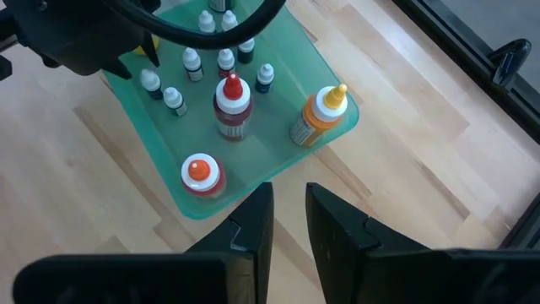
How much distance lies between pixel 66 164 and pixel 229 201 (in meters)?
0.172

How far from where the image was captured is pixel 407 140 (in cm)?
33.2

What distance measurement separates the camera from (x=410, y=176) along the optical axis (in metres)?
0.322

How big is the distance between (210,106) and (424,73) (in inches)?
10.89

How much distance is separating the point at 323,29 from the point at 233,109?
0.207m

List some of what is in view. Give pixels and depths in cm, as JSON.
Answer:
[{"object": "round orange-topped jar", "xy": [201, 172], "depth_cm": 19.6}]

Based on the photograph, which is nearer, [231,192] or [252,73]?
[231,192]

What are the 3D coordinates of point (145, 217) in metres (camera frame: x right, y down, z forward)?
(-0.126, 0.067, 0.280)

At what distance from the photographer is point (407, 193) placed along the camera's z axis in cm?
31.7

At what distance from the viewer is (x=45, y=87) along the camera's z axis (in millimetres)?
296

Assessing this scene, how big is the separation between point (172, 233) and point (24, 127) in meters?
0.190

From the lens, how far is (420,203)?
317 mm

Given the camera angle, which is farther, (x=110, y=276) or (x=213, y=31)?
(x=213, y=31)

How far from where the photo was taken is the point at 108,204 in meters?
0.278

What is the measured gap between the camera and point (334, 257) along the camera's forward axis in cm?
8.1

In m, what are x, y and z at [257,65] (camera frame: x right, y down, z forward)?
(-0.014, -0.103, 0.330)

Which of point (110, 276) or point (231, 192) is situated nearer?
point (110, 276)

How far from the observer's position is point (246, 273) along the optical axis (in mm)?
46
